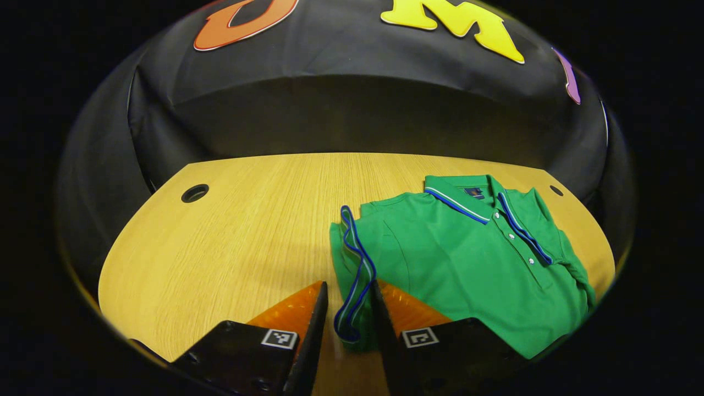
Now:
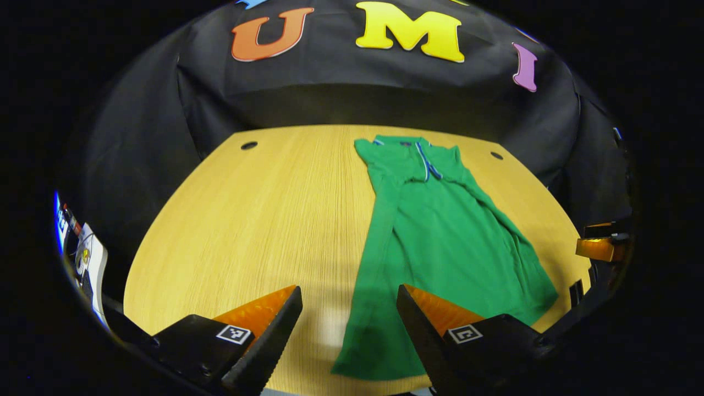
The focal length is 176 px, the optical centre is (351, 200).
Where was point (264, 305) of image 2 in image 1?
on the gripper
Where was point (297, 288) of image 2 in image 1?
on the gripper
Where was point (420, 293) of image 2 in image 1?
on the gripper
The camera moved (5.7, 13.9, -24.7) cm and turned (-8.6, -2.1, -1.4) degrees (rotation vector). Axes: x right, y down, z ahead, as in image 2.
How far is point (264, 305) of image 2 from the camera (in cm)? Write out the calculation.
Same point in image 1: it moves with the camera, so can't triangulate
Depth by eye: about 8.1 cm
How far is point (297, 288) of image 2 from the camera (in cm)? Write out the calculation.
Same point in image 1: it moves with the camera, so can't triangulate
Depth by eye: about 11.3 cm
